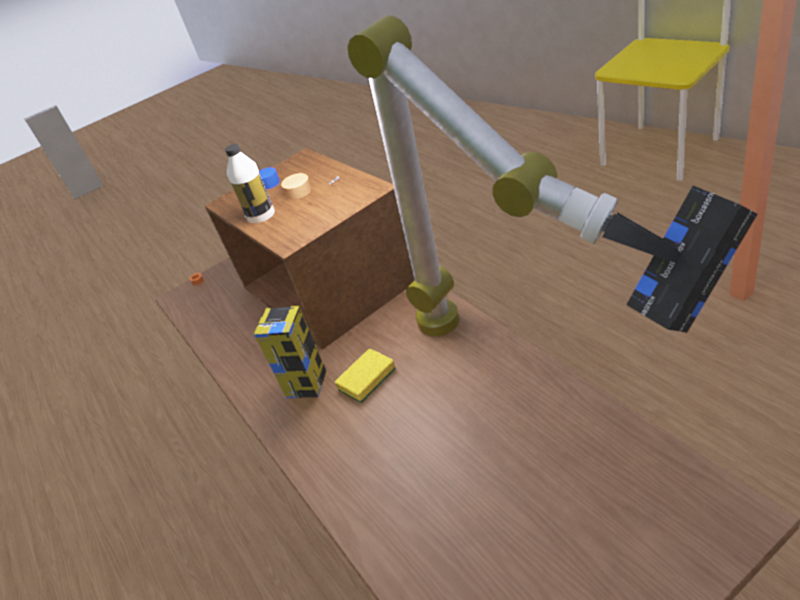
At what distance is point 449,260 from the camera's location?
291.7 centimetres

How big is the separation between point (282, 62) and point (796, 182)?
383.5 centimetres

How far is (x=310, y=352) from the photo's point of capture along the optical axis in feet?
4.380

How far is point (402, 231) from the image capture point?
4.869ft

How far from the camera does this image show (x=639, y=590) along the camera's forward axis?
3.047 feet

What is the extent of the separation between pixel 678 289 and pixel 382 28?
0.589 m

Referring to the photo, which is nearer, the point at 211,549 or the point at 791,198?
the point at 211,549

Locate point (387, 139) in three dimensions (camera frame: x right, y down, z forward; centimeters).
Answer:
(-2.1, -27.6, 113.5)

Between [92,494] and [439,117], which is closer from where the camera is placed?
[439,117]

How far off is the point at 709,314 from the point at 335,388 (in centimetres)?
156.6

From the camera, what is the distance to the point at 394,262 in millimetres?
1506

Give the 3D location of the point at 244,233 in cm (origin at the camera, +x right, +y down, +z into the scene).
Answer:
(-33.6, -14.4, 142.7)

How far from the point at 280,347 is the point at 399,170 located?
40.8 centimetres

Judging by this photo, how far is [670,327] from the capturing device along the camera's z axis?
0.934 m

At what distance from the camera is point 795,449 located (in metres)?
1.875

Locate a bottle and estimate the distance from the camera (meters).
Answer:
(248, 186), 1.386 meters

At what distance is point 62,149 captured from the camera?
4171 mm

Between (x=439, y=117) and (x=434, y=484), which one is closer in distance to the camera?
(x=439, y=117)
